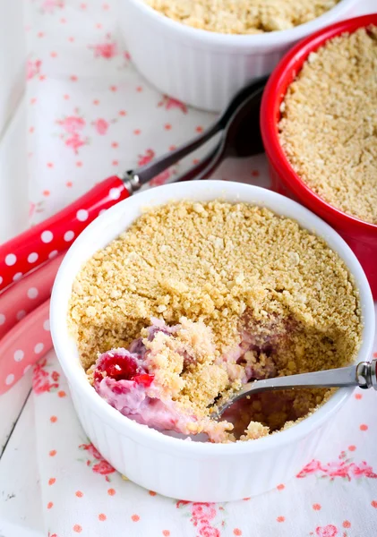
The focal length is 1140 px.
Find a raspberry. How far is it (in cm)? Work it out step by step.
Location: (122, 369)
Edge pixels: (98, 363), (153, 377)
Size in the image = √((153 − 98)² + (377 − 363)²) = 57 px
Actual size ≈ 1.7 cm
Depth = focal length × actual size ÷ size in the image = 1140 × 1.7 ÷ 57 = 34.0 cm
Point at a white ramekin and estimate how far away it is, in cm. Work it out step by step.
Location: (164, 449)
Edge pixels: (169, 186), (209, 500)
Size in the image = √((209 − 169)² + (500 − 186)²) = 317 px
Actual size ≈ 9.7 cm
Depth = focal length × actual size ÷ size in the image = 1140 × 9.7 ÷ 317 = 34.9 cm
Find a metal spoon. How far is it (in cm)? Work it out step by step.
Location: (230, 136)
Edge pixels: (128, 188), (266, 80)
Size in the image = √((266 − 128)² + (188 − 80)²) = 175 px
Actual size ≈ 6.5 cm
Depth = focal length × actual size ÷ size in the image = 1140 × 6.5 ÷ 175 = 42.3 cm
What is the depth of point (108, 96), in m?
0.462
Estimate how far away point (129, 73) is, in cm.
46.9
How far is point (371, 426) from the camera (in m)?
0.379
